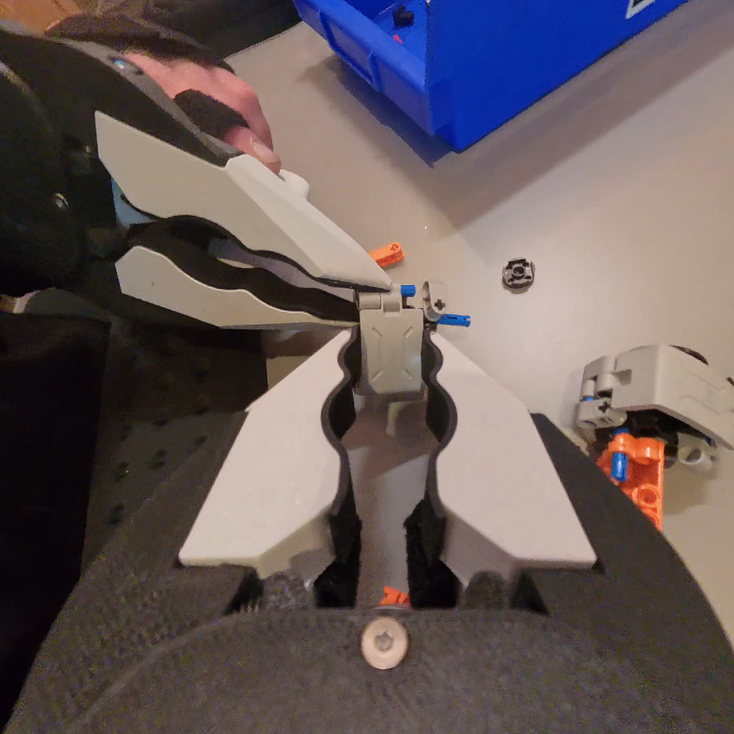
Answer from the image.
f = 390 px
Need depth of the spot at pixel 476,377 from the camera. Reply in plain English. The range from the camera to the spot at pixel 476,377 is 10.5 cm.
Length of the straight line joining the spot at pixel 585,273 and the spot at pixel 476,377? Reply in plain English. The distance separating the spot at pixel 585,273 and the spot at pixel 476,377 is roughly 12.2 cm.
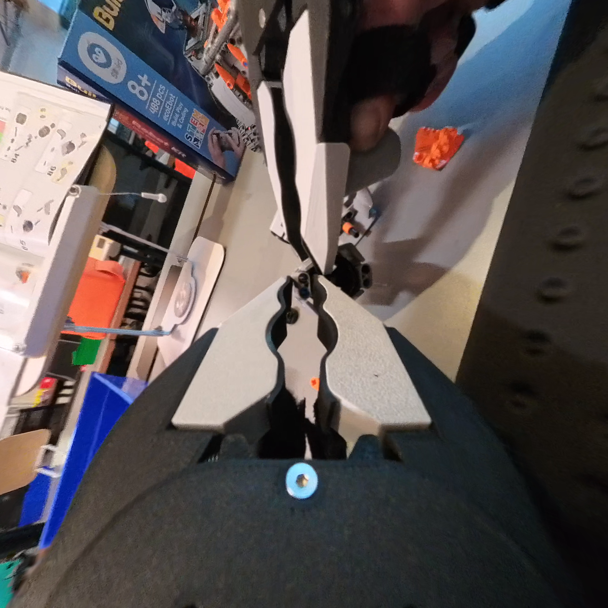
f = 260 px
Need depth of the spot at pixel 112,274 from the camera. Reply in plain English. The range from the camera to the spot at pixel 112,274 is 149.5 cm.
Length of the straight line joining the spot at pixel 112,274 and the spot at pixel 543,565? Reply in plain English. The distance separating the spot at pixel 112,274 and the spot at pixel 543,565 is roughly 187.4 cm.
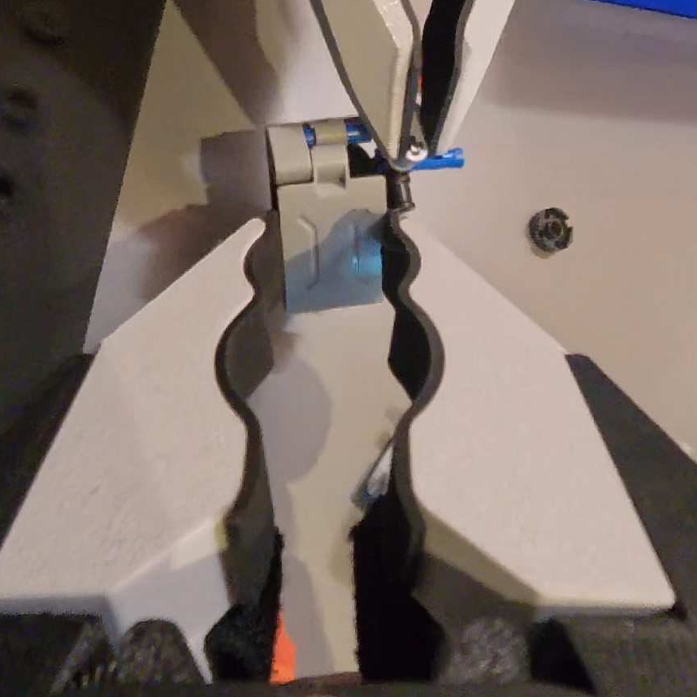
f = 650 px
Need depth of the spot at pixel 592,2 from the camera. Reply in plain English. The range from the camera to the spot at pixel 592,2 is 25.7 cm.
Length of the straight line joining the spot at pixel 581,201 and the spot at pixel 419,343? Reply in plain English. The distance separating the spot at pixel 581,201 and the spot at pixel 419,343 is roughly 17.2 cm.
